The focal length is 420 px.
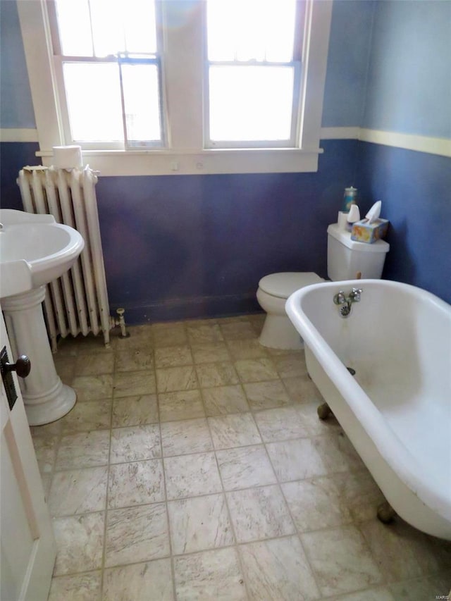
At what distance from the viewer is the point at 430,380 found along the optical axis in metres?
1.82

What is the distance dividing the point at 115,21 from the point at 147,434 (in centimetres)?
212

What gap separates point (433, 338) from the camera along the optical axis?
5.98ft

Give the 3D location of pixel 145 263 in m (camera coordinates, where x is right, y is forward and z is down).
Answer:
(-0.51, 2.68, -0.24)

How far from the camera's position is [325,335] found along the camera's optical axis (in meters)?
2.10

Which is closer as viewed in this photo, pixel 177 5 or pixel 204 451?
pixel 204 451

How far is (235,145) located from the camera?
2553 mm

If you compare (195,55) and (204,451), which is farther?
(195,55)

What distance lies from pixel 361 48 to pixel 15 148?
2036mm

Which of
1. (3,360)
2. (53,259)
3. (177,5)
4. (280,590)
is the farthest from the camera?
(177,5)

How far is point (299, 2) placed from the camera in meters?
2.34

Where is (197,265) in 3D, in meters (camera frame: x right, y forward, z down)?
(-0.18, 2.76, -0.23)

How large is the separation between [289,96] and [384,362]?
65.8 inches

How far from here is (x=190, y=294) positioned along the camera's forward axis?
2.84 metres

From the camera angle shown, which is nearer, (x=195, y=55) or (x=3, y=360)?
(x=3, y=360)

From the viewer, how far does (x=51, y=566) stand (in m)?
1.31

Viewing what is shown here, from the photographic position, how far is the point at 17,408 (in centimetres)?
108

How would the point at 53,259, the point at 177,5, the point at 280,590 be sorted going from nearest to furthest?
the point at 280,590 < the point at 53,259 < the point at 177,5

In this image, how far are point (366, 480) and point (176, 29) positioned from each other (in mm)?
2366

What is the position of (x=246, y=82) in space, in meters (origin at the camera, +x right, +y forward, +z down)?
(0.13, 2.47, -1.29)

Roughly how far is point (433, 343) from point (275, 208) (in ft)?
4.35

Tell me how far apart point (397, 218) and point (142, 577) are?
6.65 ft

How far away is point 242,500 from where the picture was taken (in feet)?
5.20
